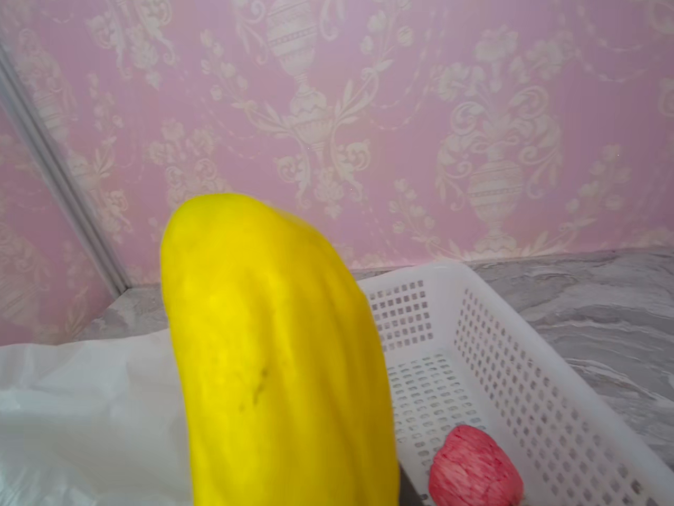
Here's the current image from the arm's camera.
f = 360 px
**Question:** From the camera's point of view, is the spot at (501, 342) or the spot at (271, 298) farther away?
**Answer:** That would be the spot at (501, 342).

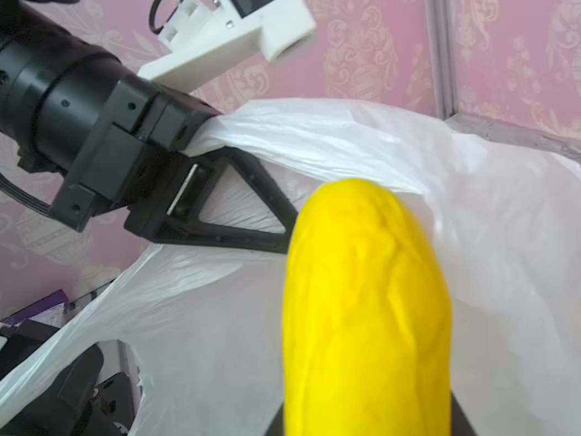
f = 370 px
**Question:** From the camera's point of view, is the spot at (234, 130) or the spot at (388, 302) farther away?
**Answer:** That would be the spot at (234, 130).

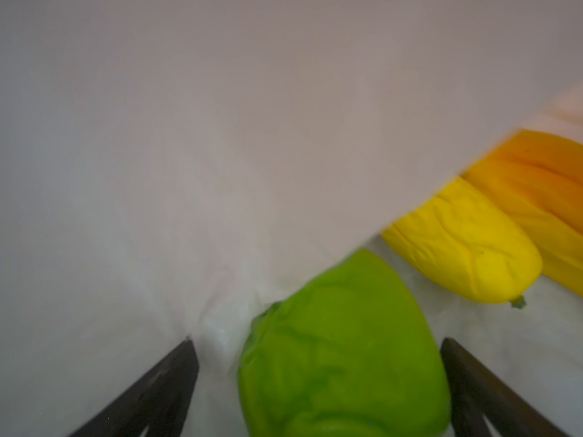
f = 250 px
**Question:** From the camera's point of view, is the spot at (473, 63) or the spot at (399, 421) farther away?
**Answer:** That would be the spot at (473, 63).

